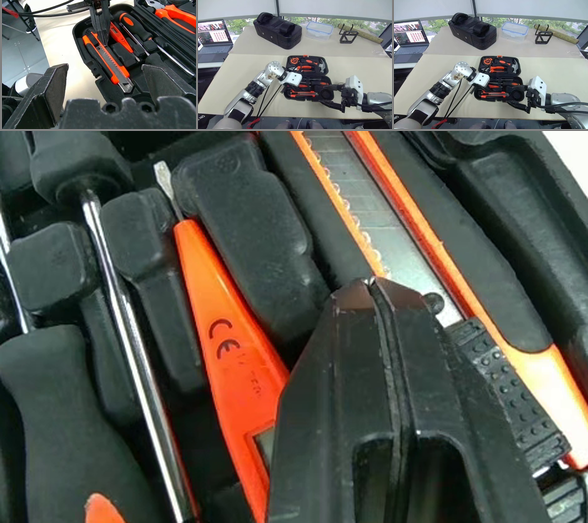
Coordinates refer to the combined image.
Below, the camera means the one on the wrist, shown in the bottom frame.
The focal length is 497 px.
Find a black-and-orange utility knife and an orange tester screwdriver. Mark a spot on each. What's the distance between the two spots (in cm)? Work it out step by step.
Black-and-orange utility knife: pixel (361, 213), depth ≈ 11.3 cm
Orange tester screwdriver: pixel (223, 337), depth ≈ 10.4 cm
Offset in the image plane ≈ 4.0 cm
Depth offset = 11.3 - 10.4 = 0.9 cm
Total distance = sqrt(offset in the image plane^2 + depth offset^2) = sqrt(4.0^2 + 0.9^2) = 4.1 cm
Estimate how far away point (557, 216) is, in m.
0.104
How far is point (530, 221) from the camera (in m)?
0.105
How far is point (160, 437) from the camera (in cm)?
10.1
